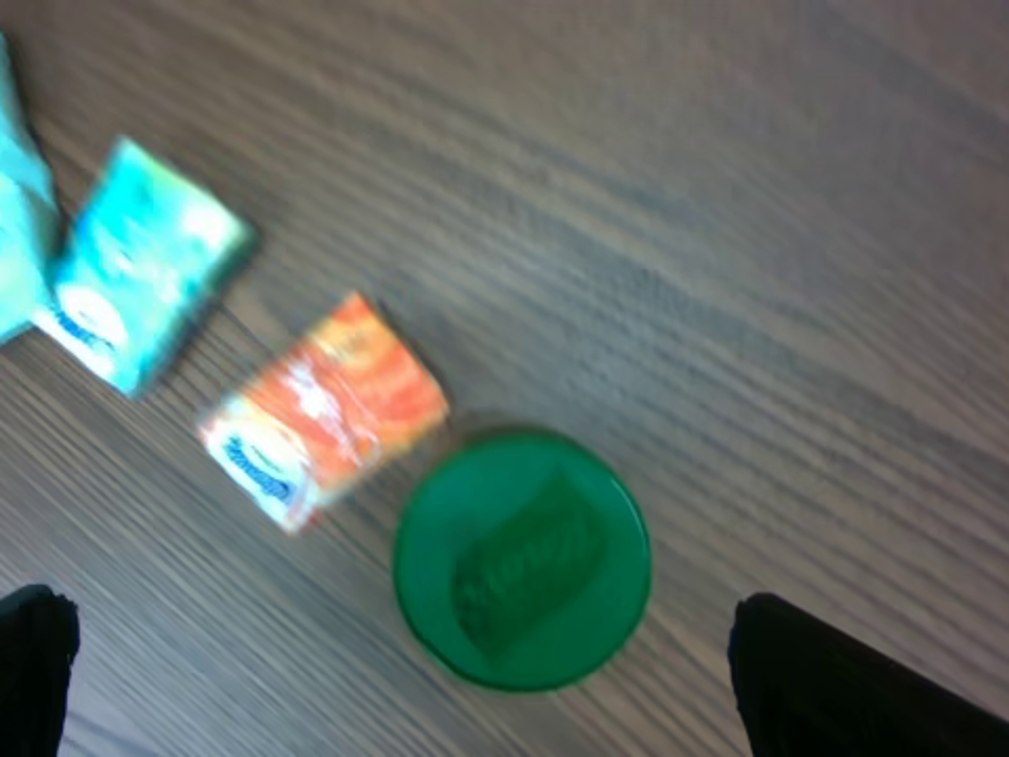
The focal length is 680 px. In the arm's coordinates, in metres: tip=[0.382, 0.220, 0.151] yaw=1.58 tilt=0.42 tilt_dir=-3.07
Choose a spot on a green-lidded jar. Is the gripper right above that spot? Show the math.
Green-lidded jar: at (522, 545)
Going straight down, the gripper lands at: (426, 511)
Error right in the picture: about 0.024 m
Error up in the picture: about -0.008 m
Picture right, in the arm's axes = (cos(yaw), sin(yaw)) = (cos(1.58), sin(1.58)) = (-0.009, 1.000)
Picture up, in the arm's axes = (-sin(yaw), cos(yaw)) = (-1.000, -0.009)
Move = error right * picture right + error up * picture up = 0.024 * (-0.009, 1.000) + (-0.008) * (-1.000, -0.009) = (0.008, 0.024) m
Goal = tip + move = (0.382, 0.220) + (0.008, 0.024) = (0.390, 0.244) m
Length of the move = sqrt(0.008^2 + 0.024^2) = 0.025 m
Lined up (within 0.02 m)? 0.025 >= 0.02, so no
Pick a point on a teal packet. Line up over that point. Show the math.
Teal packet: at (158, 242)
Going straight down, the gripper lands at: (426, 511)
Error right in the picture: about -0.091 m
Error up in the picture: about 0.078 m
Picture right, in the arm's axes = (cos(yaw), sin(yaw)) = (cos(1.58), sin(1.58)) = (-0.009, 1.000)
Picture up, in the arm's axes = (-sin(yaw), cos(yaw)) = (-1.000, -0.009)
Move = error right * picture right + error up * picture up = -0.091 * (-0.009, 1.000) + 0.078 * (-1.000, -0.009) = (-0.077, -0.092) m
Goal = tip + move = (0.382, 0.220) + (-0.077, -0.092) = (0.305, 0.128) m
Length of the move = sqrt((-0.077)^2 + (-0.092)^2) = 0.120 m
Lined up before the move (within 0.02 m)? 0.120 >= 0.02, so no
